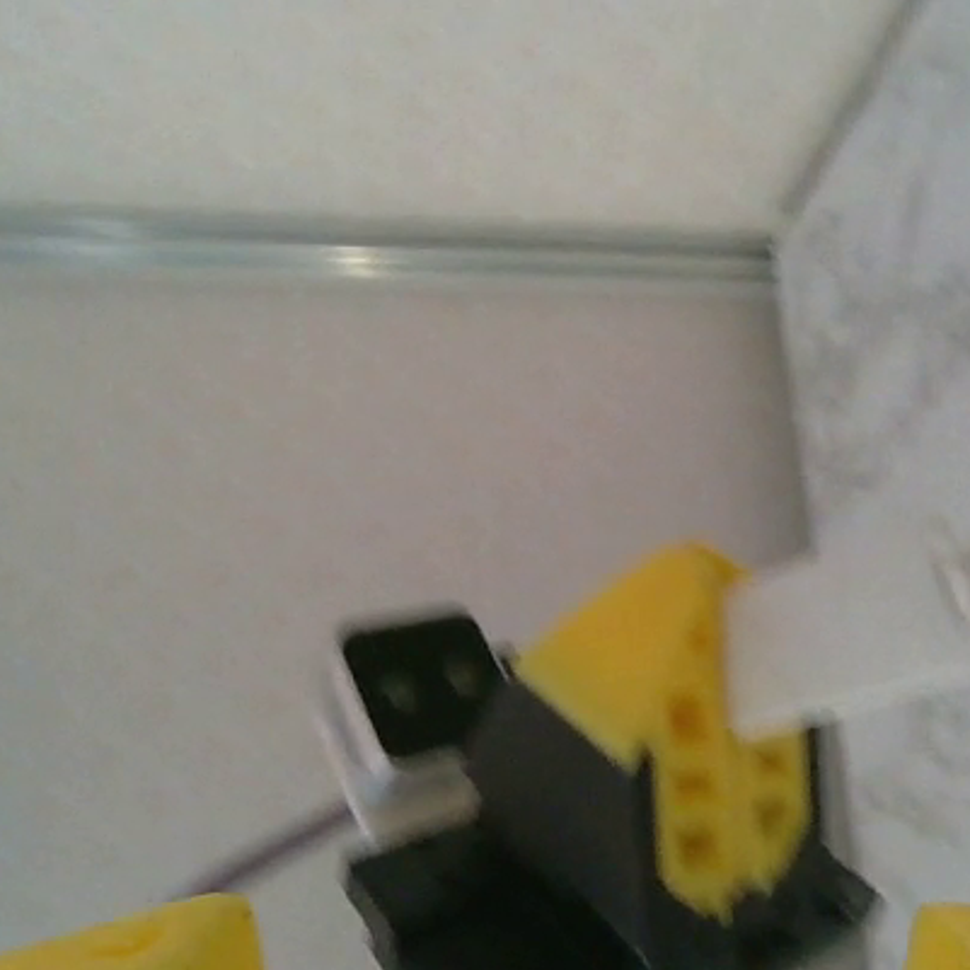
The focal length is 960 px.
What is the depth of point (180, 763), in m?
0.673
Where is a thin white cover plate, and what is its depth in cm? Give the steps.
Pixel: (869, 634)
Opposite edges: (834, 550), (876, 707)
Size in the image = √((876 - 834)² + (707 - 550)²) = 163 px
True size ≈ 2.5 cm
Distance = focal length × true size / size in the image = 960 × 2.5 / 163 = 14.7 cm
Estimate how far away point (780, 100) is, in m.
0.674
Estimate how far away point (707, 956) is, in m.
0.163
